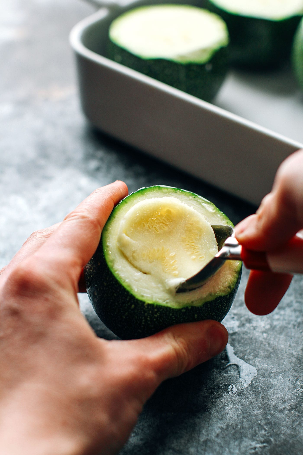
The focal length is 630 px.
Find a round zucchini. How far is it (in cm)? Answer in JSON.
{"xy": [158, 263], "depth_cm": 32.5}
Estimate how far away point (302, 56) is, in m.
0.48
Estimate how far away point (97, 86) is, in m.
0.45
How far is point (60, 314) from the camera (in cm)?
28.0
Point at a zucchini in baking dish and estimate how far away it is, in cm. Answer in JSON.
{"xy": [173, 46], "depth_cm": 46.4}
